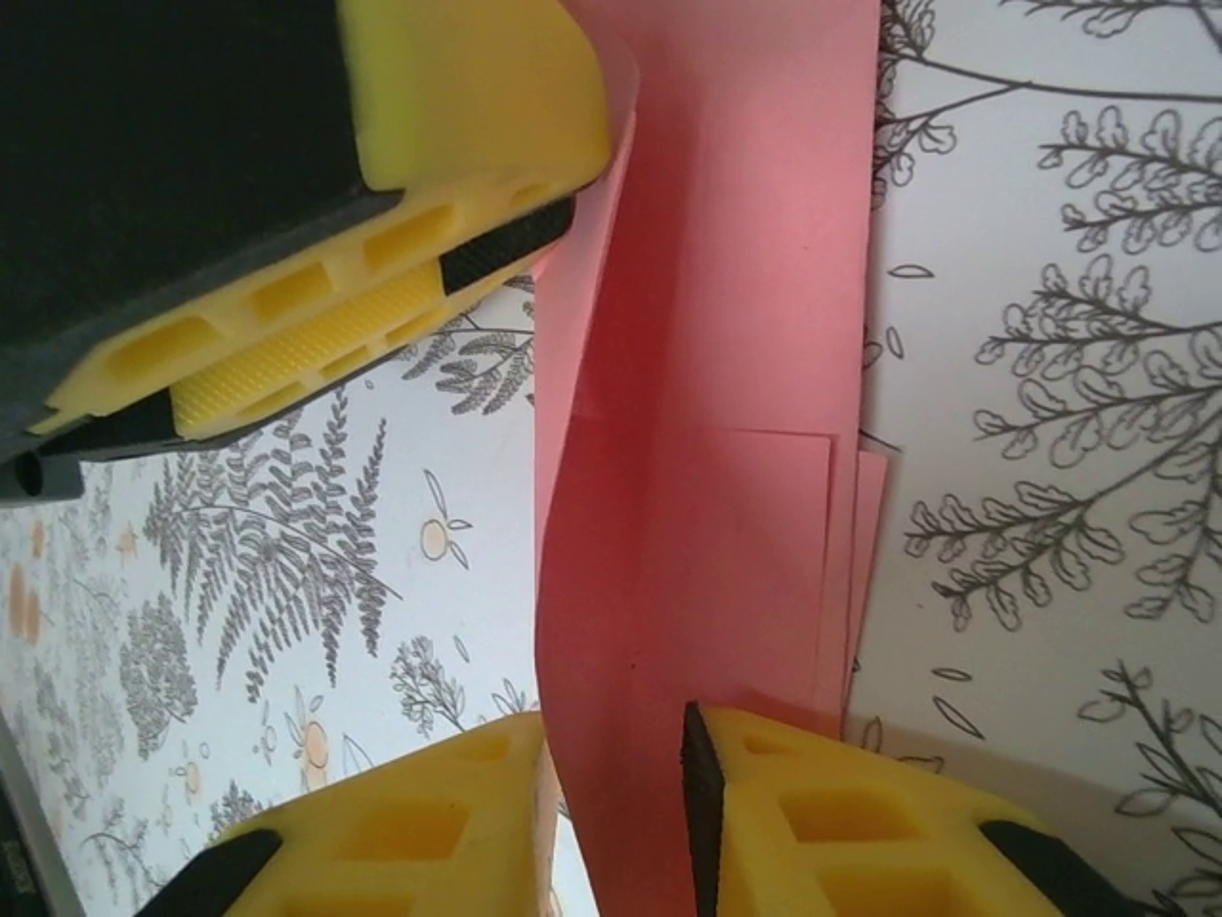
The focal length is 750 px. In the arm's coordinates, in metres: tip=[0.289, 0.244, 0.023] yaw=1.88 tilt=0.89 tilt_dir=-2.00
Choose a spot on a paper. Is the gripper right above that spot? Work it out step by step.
Paper: pixel (707, 440)
Going straight down, the gripper lands at: (671, 728)
Error right in the image ≈ 0.008 m
Error up in the image ≈ 0.037 m
Image right, in the arm's axes = (cos(yaw), sin(yaw)) = (cos(1.88), sin(1.88)) = (-0.304, 0.953)
Image up, in the arm's axes = (-sin(yaw), cos(yaw)) = (-0.953, -0.304)
Move = error right · image right + error up · image up = 0.008 · (-0.304, 0.953) + 0.037 · (-0.953, -0.304) = (-0.038, -0.004) m
New position = tip + move = (0.289, 0.244) + (-0.038, -0.004) = (0.251, 0.240) m
Length of the move = √((-0.038)² + (-0.004)²) = 0.038 m
Lined up (within 0.02 m)? 0.038 ≥ 0.02, so no
